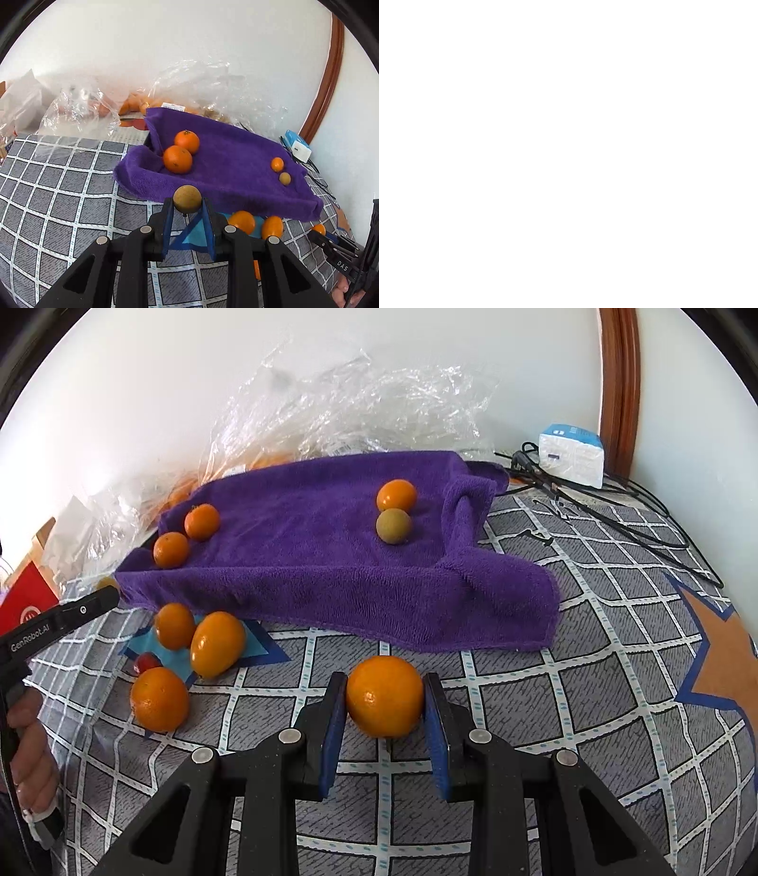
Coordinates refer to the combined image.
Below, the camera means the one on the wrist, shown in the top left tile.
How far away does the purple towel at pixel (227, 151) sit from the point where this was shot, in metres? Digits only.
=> 0.289
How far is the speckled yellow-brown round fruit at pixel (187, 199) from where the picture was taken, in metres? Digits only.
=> 0.112
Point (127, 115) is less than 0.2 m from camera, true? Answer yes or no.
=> no
